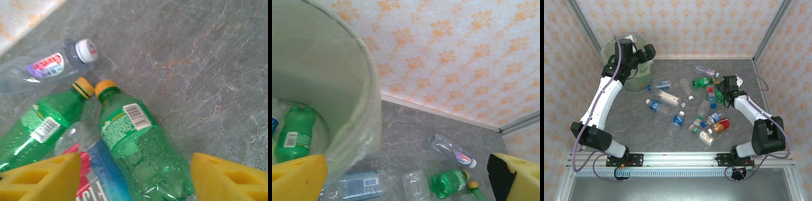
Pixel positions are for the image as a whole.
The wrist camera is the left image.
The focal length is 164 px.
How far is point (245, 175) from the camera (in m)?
0.069
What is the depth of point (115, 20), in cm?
27.6
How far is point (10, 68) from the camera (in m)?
0.251
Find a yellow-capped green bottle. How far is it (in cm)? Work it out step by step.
Position in the image: (138, 142)
Edges: (111, 156), (163, 131)
Apparent size = √((163 - 111)² + (156 - 131)²) = 58 px
Physical size ≈ 5.8 cm
Distance = focal length × physical size / apparent size = 164 × 5.8 / 58 = 16.4 cm
